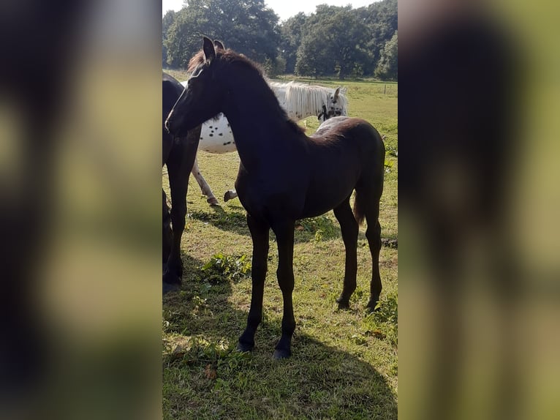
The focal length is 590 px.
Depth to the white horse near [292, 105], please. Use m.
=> 4.32 m
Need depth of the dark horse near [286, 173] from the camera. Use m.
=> 2.59 m
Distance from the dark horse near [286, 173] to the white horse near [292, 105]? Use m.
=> 1.84 m
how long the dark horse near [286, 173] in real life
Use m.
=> 1.41 m
